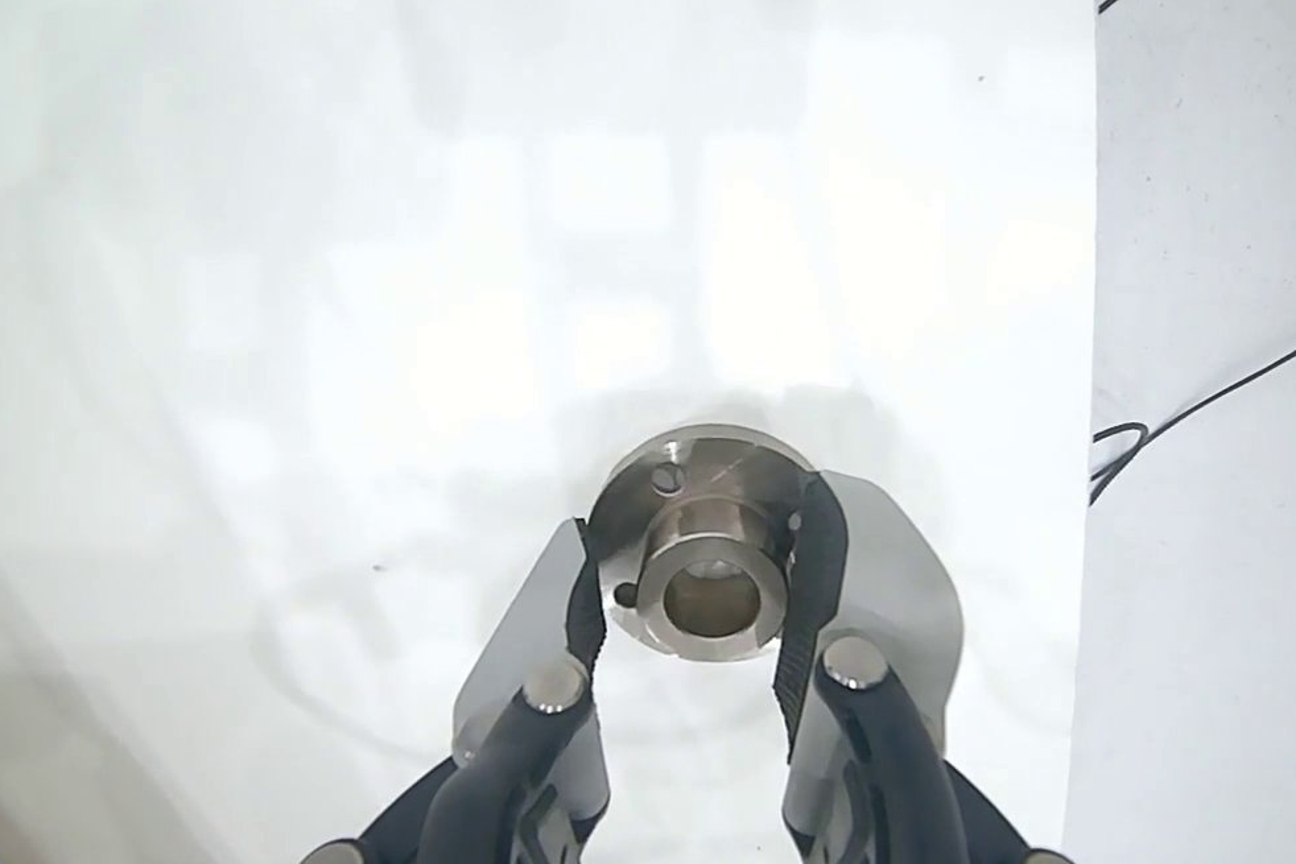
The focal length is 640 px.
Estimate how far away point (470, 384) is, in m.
0.132
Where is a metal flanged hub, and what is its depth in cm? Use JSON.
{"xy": [689, 536], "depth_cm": 10.8}
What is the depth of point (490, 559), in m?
0.151
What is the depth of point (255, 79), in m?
0.107
